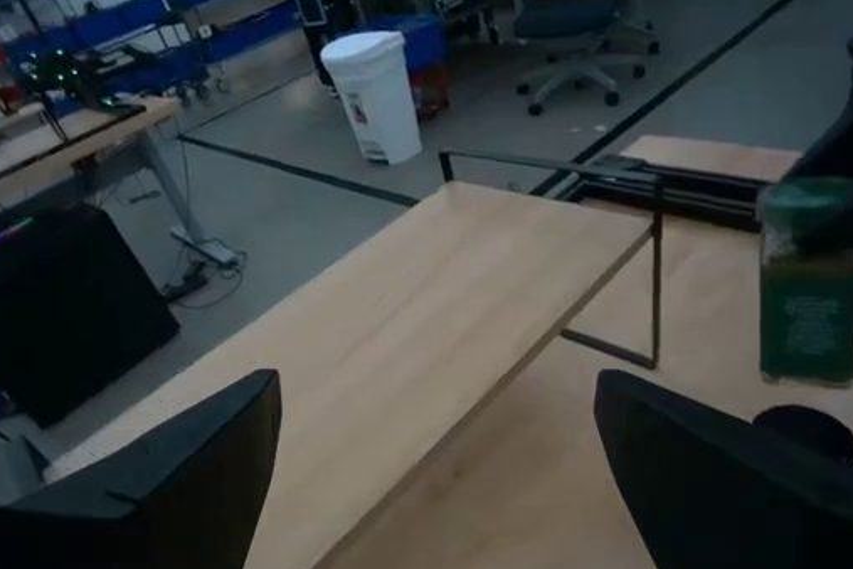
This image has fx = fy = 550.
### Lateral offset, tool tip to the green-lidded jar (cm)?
About 19.4 cm to the right, I think.

